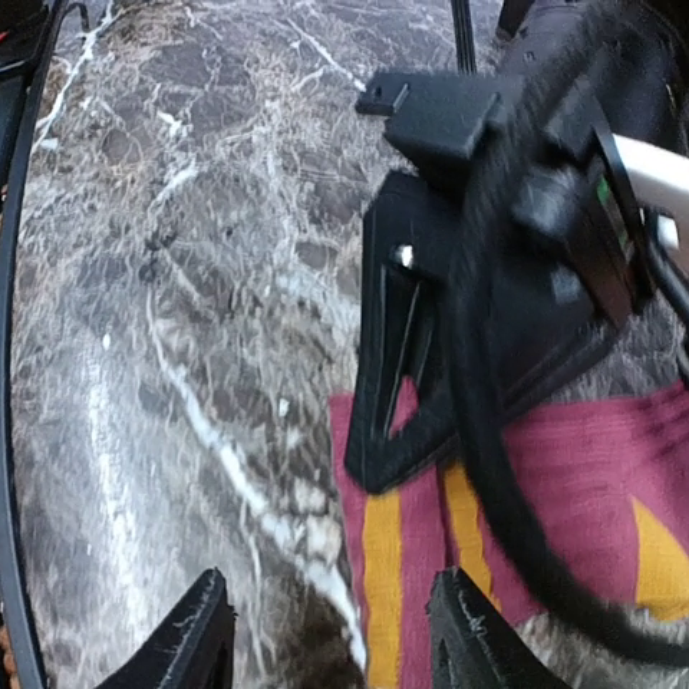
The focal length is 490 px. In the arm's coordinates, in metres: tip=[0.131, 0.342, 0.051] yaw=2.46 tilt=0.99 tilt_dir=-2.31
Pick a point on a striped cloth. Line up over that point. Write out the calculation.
Striped cloth: pixel (633, 484)
Where the gripper would land: (320, 600)
Offset right in the picture ≈ 0.110 m
Offset up in the picture ≈ 0.030 m
Picture right, in the arm's axes = (cos(yaw), sin(yaw)) = (cos(2.46), sin(2.46)) = (-0.777, 0.630)
Picture up, in the arm's axes = (-sin(yaw), cos(yaw)) = (-0.630, -0.777)
Move = offset right × picture right + offset up × picture up = 0.110 × (-0.777, 0.630) + 0.030 × (-0.630, -0.777) = (-0.104, 0.046) m
Target = tip + move = (0.131, 0.342) + (-0.104, 0.046) = (0.027, 0.388) m
Distance to move = √((-0.104)² + 0.046²) = 0.114 m
Lined up to begin with (within 0.02 m)? 0.114 ≥ 0.02, so no
